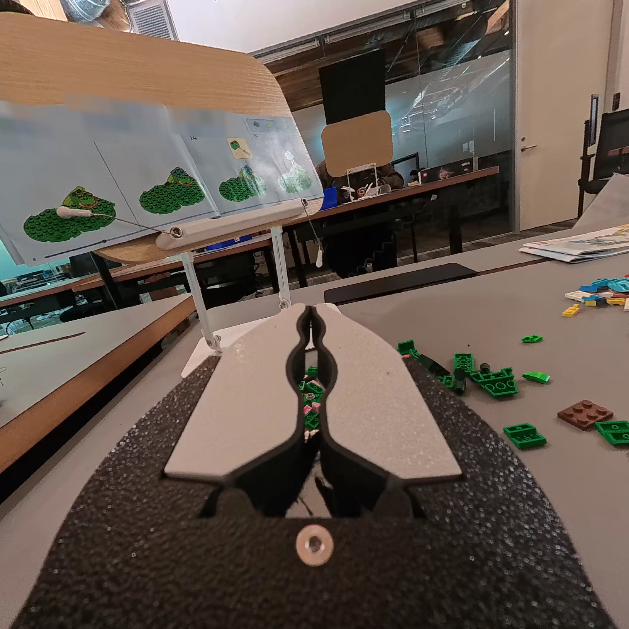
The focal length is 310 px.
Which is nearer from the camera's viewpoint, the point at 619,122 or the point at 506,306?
the point at 506,306

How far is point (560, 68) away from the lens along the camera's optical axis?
3363mm

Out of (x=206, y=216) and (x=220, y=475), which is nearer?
(x=220, y=475)

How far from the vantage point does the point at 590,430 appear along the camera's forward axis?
7.30 inches

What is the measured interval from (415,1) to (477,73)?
92.5 centimetres

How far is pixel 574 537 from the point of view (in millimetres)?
135

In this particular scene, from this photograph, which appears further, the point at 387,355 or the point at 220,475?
the point at 387,355

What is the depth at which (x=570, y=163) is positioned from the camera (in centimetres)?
363.4

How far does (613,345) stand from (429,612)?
0.32 meters

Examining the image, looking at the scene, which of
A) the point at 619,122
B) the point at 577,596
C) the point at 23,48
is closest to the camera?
the point at 577,596

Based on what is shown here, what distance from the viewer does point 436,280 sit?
20.52 inches

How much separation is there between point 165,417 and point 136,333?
0.44m

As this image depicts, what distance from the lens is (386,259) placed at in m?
1.85

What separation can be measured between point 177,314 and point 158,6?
161.19 inches

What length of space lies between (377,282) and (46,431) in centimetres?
51.2

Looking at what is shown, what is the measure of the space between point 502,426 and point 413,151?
4048mm

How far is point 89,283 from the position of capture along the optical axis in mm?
1794

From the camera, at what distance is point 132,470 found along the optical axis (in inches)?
2.44

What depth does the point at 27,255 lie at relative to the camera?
10.07 inches

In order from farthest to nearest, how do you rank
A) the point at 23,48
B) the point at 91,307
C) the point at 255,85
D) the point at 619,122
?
the point at 619,122, the point at 91,307, the point at 255,85, the point at 23,48

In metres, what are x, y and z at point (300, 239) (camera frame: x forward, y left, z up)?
(1.750, 0.080, 0.408)

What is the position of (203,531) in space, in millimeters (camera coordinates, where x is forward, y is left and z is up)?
(49, 18, -36)

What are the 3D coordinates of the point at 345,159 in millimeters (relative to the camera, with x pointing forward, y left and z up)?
(1613, -153, 775)
